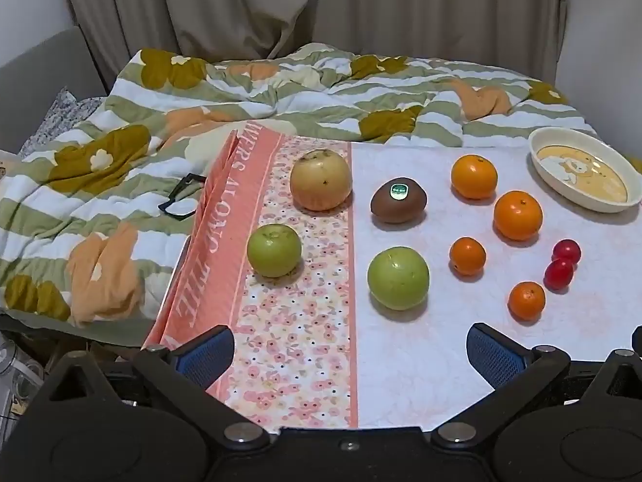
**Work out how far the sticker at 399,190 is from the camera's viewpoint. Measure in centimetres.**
38.9 cm

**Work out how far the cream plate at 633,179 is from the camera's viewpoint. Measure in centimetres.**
44.0 cm

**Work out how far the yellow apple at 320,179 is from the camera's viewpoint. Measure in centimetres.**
39.5 cm

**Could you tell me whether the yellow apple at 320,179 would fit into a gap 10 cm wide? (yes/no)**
Yes

